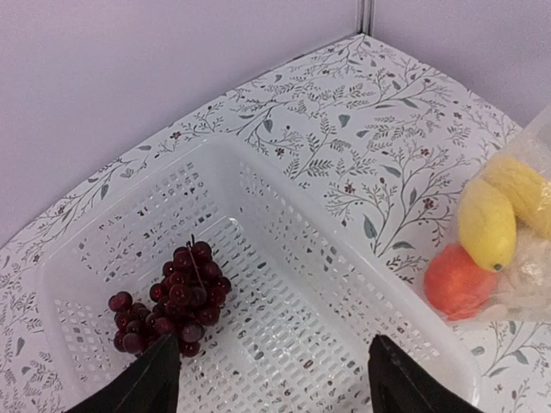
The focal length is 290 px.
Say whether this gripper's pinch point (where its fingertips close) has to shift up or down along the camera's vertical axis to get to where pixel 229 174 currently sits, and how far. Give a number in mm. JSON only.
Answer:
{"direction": "up", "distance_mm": 82}

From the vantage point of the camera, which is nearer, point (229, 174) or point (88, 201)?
point (229, 174)

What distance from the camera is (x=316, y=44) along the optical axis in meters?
0.58

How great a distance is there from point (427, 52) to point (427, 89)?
162 millimetres

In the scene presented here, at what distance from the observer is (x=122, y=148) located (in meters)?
0.46

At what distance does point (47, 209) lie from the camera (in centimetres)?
41.4

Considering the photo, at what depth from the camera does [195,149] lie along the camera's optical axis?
289mm

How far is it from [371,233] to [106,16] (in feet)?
1.49

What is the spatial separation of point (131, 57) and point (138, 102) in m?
0.08

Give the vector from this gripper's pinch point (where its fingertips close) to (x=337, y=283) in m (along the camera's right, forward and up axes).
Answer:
(0.054, 0.147, -0.017)

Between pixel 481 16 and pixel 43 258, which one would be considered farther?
pixel 481 16

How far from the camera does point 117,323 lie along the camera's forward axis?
0.25 m

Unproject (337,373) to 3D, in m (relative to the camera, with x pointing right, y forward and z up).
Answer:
(0.063, 0.248, -0.166)

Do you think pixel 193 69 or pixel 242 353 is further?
pixel 193 69

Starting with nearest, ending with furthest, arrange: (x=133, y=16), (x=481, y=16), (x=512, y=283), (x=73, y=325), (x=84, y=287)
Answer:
(x=512, y=283), (x=73, y=325), (x=84, y=287), (x=133, y=16), (x=481, y=16)

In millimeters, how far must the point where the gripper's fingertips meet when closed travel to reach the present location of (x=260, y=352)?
201

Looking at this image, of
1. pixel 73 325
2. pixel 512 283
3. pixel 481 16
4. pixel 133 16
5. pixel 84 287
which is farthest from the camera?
pixel 481 16

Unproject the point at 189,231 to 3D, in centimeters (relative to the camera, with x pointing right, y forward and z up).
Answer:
(-9.8, 33.7, -3.4)

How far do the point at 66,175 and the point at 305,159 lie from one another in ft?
1.30

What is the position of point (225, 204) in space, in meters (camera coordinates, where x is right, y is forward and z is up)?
(-0.057, 0.347, -0.002)

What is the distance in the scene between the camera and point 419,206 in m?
0.34

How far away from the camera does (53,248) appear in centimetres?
24.5

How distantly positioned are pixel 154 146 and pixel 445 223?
1.468 ft

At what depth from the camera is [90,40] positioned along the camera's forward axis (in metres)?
0.31

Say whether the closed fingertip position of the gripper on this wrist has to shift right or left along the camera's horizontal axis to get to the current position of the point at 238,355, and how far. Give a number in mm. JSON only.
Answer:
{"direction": "left", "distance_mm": 36}

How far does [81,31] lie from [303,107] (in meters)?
0.36

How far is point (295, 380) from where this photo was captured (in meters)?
0.25
